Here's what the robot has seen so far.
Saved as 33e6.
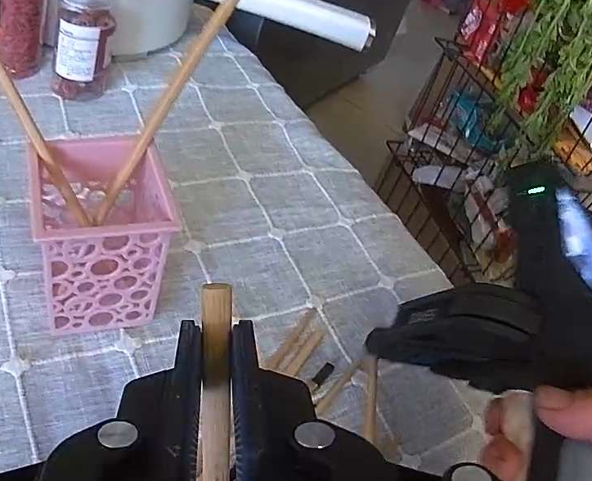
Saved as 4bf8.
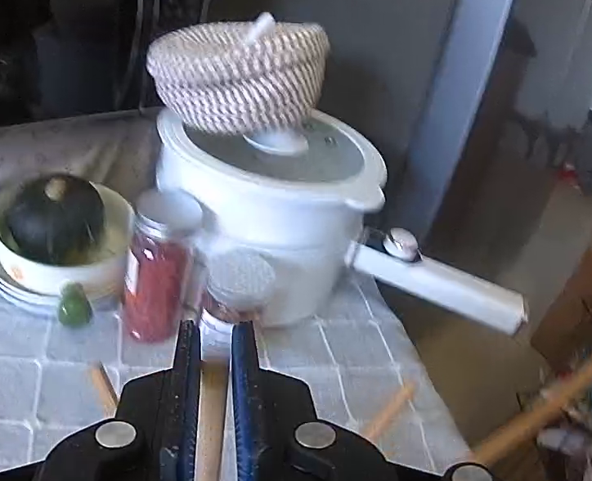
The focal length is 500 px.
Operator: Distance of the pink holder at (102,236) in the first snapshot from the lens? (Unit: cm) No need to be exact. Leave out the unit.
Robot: 24
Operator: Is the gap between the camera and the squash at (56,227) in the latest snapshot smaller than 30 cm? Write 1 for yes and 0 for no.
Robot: 0
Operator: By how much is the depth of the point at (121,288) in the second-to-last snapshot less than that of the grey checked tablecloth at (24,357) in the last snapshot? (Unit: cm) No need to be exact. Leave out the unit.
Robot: 13
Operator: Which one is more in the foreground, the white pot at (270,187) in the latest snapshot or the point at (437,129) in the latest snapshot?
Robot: white pot at (270,187) in the latest snapshot
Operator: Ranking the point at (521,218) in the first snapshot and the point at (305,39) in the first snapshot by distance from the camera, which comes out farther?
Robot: point at (305,39) in the first snapshot
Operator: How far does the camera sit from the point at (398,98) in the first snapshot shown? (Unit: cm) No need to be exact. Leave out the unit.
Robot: 145
